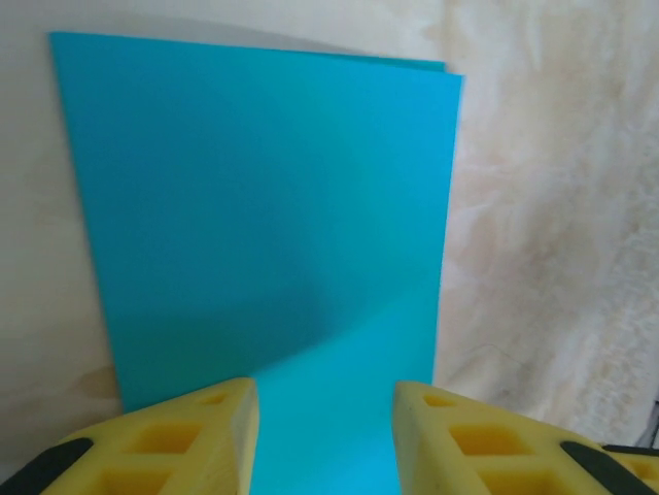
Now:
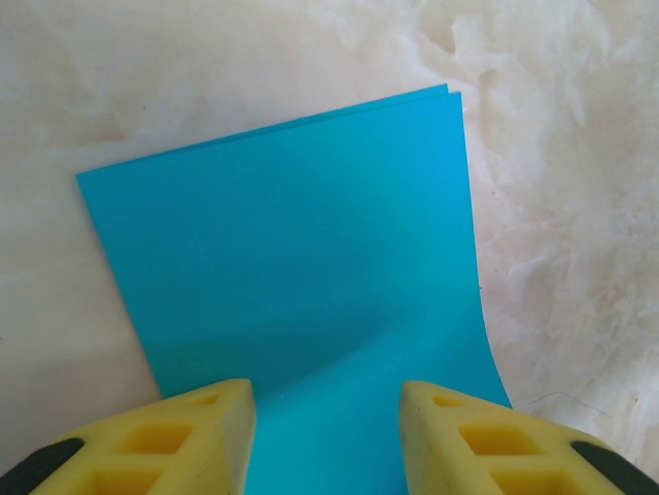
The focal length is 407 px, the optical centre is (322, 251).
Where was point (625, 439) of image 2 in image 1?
[539, 392]
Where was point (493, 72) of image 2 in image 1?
out of view
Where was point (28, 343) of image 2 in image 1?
out of view
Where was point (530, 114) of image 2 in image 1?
[491, 46]
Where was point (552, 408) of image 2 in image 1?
[482, 360]
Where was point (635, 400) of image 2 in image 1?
[552, 356]
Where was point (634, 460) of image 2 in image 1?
[544, 411]
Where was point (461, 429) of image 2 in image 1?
on the gripper
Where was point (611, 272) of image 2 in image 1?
[546, 230]
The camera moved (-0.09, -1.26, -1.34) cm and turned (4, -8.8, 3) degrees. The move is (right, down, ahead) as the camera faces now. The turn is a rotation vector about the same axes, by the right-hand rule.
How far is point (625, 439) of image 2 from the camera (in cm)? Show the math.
In image 1: (539, 392)
Lens distortion: small
Corrected for the turn = (539, 392) rotated by (-4, 8.8, -3) degrees = (644, 427)
Disparity in x = 644 - 625 = 19 px
Pixels from centre = 644 - 322 = 322 px
Depth = (focal length * move right - pixels from centre * move ahead) / disparity = (407 * (-0.09) - 322 * (-1.34)) / 19 = (-36.63 - (-431.48)) / 19 = 394.85 / 19 = 20.8 cm
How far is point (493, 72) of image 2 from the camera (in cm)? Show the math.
In image 1: out of view, so can't triangulate
Depth ≈ 11.8 cm
